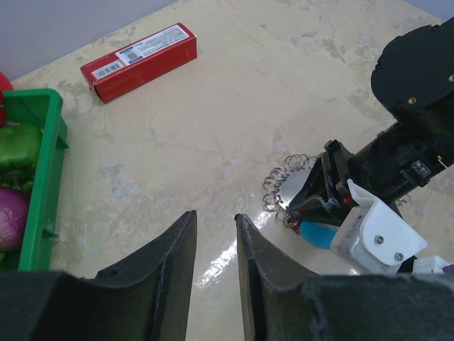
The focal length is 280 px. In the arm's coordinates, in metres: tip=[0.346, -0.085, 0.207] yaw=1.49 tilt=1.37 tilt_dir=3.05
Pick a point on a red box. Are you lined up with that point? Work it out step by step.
Red box: at (133, 65)
Spot straight below the gripper: (214, 280)
Offset right in the picture: about -0.134 m
Offset up in the picture: about 0.300 m
Picture right, in the arm's axes = (cos(yaw), sin(yaw)) = (cos(1.49), sin(1.49)) = (0.081, 0.997)
Picture up, in the arm's axes = (-sin(yaw), cos(yaw)) = (-0.997, 0.081)
Move = offset right * picture right + offset up * picture up = -0.134 * (0.081, 0.997) + 0.300 * (-0.997, 0.081) = (-0.310, -0.109) m
Goal = tip + move = (0.346, -0.085) + (-0.310, -0.109) = (0.036, -0.194) m
Length of the move = sqrt((-0.310)^2 + (-0.109)^2) = 0.329 m
Lined up (within 0.02 m)? 0.329 >= 0.02, so no
